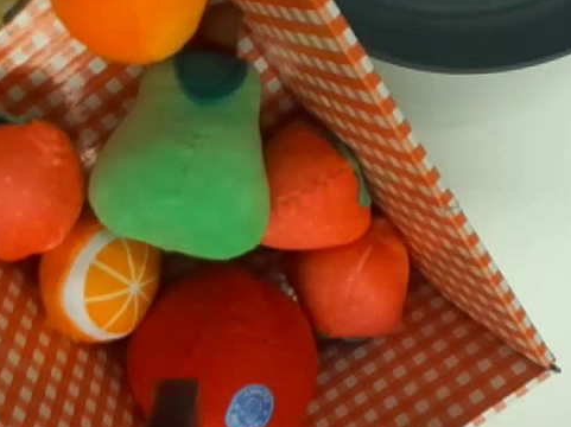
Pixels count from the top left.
[request] To spot the green toy near the end of an edge-to-edge sweep of the photo, should the sweep begin at the right or left edge?
[reply] Right.
[request] Would cropping away the right half of the photo leave the green toy in it?
[reply] Yes.
